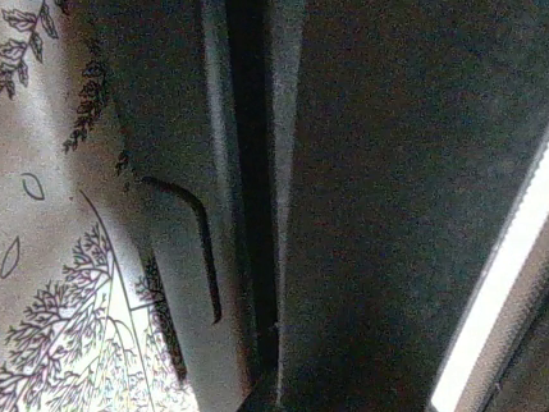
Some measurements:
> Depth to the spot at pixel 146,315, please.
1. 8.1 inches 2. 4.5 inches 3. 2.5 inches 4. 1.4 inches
2.
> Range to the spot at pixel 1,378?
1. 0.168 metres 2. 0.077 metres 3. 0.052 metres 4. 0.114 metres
2.
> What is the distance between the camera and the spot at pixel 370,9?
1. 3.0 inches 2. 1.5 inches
2.
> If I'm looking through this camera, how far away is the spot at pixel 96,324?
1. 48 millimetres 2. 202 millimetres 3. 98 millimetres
3.
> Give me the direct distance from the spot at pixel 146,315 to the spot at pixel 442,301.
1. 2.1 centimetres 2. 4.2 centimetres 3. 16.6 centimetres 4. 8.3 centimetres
4.
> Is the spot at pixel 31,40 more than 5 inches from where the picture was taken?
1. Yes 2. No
2.
